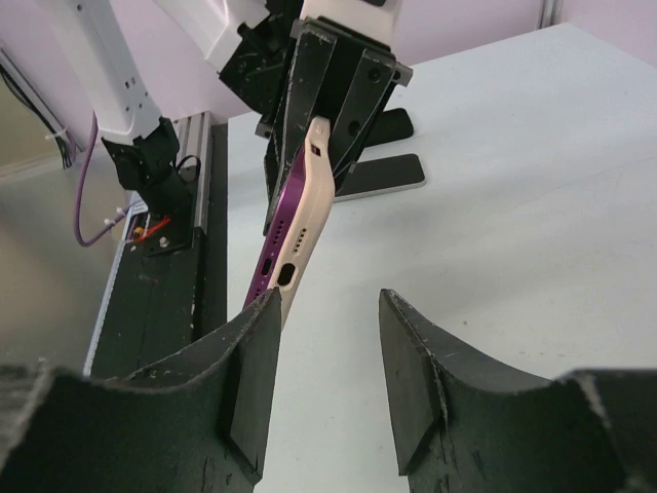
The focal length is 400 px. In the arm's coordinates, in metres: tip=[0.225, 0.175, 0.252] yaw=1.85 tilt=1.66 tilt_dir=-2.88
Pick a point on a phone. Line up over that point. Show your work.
Phone: pixel (306, 199)
Where the gripper would land: (382, 478)
Error right in the picture ~ -0.004 m
Error up in the picture ~ 0.022 m
Picture right, in the arm's axes = (cos(yaw), sin(yaw)) = (cos(1.85), sin(1.85)) = (-0.276, 0.961)
Picture up, in the arm's axes = (-sin(yaw), cos(yaw)) = (-0.961, -0.276)
Move = error right * picture right + error up * picture up = -0.004 * (-0.276, 0.961) + 0.022 * (-0.961, -0.276) = (-0.020, -0.010) m
New position = tip + move = (0.225, 0.175) + (-0.020, -0.010) = (0.205, 0.165) m
Distance to move = sqrt((-0.020)**2 + (-0.010)**2) = 0.022 m
Lined up before the move (within 0.02 m)? 0.022 >= 0.02, so no
